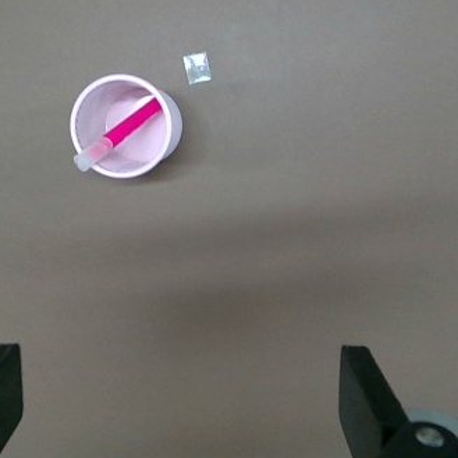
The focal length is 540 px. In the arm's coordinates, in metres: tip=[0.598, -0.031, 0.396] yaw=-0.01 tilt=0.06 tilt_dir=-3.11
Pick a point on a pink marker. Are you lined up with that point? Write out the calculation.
Pink marker: at (116, 137)
Spot straight below the gripper: (232, 178)
Error right in the picture ≈ -0.103 m
Error up in the picture ≈ 0.049 m
Picture right, in the arm's axes = (cos(yaw), sin(yaw)) = (cos(-0.01), sin(-0.01)) = (1.000, -0.010)
Picture up, in the arm's axes = (-sin(yaw), cos(yaw)) = (0.010, 1.000)
Move = error right * picture right + error up * picture up = -0.103 * (1.000, -0.010) + 0.049 * (0.010, 1.000) = (-0.103, 0.050) m
New position = tip + move = (0.598, -0.031) + (-0.103, 0.050) = (0.495, 0.019) m
Distance to move = sqrt((-0.103)^2 + 0.050^2) = 0.114 m
Lined up (within 0.02 m)? 0.114 >= 0.02, so no
